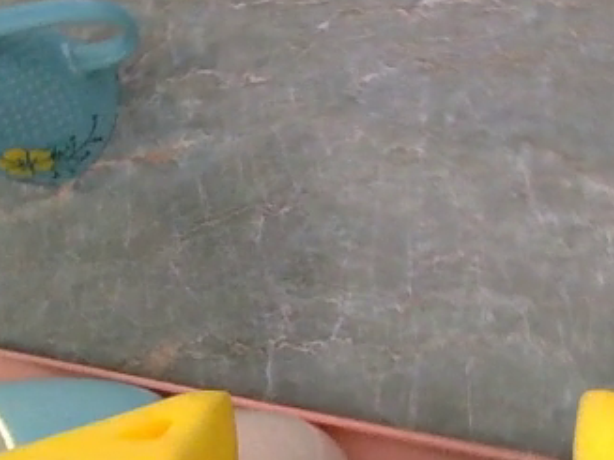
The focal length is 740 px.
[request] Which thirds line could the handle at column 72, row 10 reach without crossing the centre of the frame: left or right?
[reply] Left
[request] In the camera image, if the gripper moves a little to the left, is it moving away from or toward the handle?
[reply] Toward
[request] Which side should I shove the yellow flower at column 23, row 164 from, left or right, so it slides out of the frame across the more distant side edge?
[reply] Left
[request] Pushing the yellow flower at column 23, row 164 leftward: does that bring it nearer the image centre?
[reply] No
